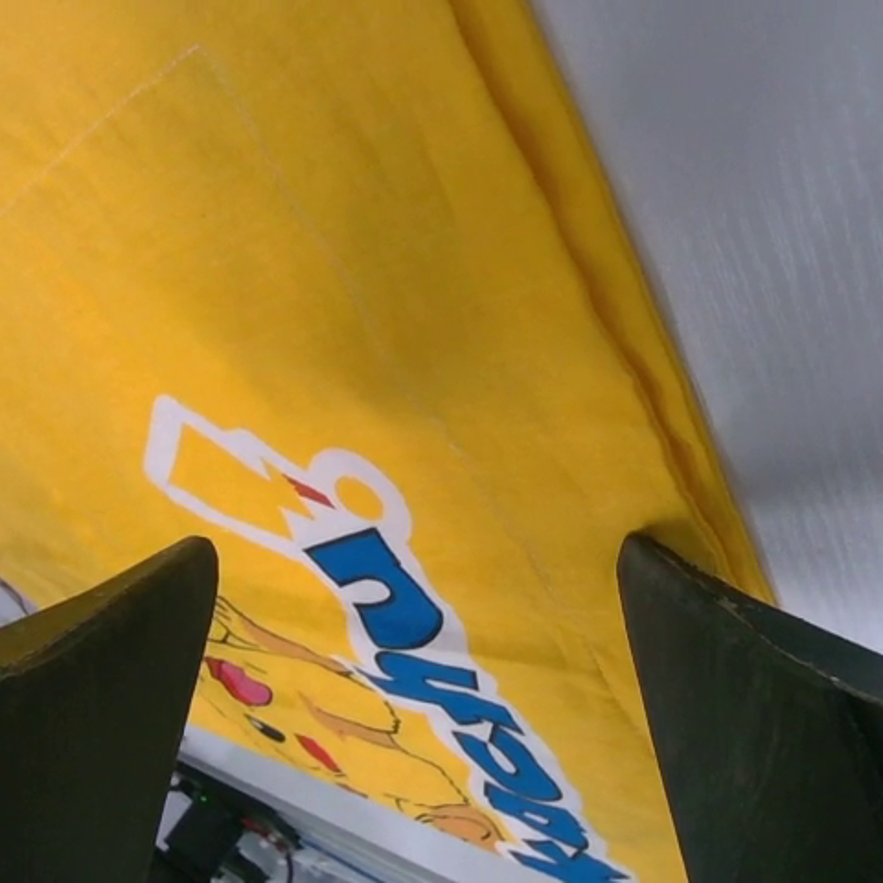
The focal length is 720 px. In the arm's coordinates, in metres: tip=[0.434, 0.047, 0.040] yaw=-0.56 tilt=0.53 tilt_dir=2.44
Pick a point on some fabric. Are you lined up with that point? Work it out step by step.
Fabric: at (263, 276)
Where the gripper would land: (457, 489)
Offset right in the picture ≈ -0.044 m
Offset up in the picture ≈ 0.041 m
Picture right, in the arm's axes = (cos(yaw), sin(yaw)) = (cos(-0.56), sin(-0.56)) = (0.847, -0.531)
Picture up, in the arm's axes = (-sin(yaw), cos(yaw)) = (0.531, 0.847)
Move = offset right × picture right + offset up × picture up = -0.044 × (0.847, -0.531) + 0.041 × (0.531, 0.847) = (-0.015, 0.058) m
Target = tip + move = (0.434, 0.047) + (-0.015, 0.058) = (0.419, 0.105) m
Length of the move = √((-0.015)² + 0.058²) = 0.060 m
Lined up (within 0.02 m)? 0.060 ≥ 0.02, so no
